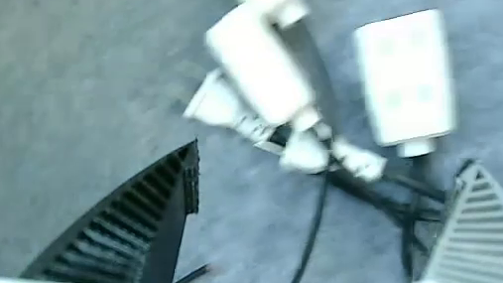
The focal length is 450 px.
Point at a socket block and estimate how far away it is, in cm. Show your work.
Position in the image: (406, 79)
Edges: (395, 16), (422, 155)
Span in pixels = sqrt((422 - 395)^2 + (155 - 16)^2) = 142 px
Actual span: about 5.9 cm
Distance = focal length * actual span / span in pixels = 450 * 5.9 / 142 = 18.7 cm
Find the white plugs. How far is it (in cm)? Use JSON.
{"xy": [257, 65], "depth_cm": 17.9}
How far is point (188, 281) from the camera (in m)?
0.228
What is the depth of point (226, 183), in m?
0.219
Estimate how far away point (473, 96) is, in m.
0.187
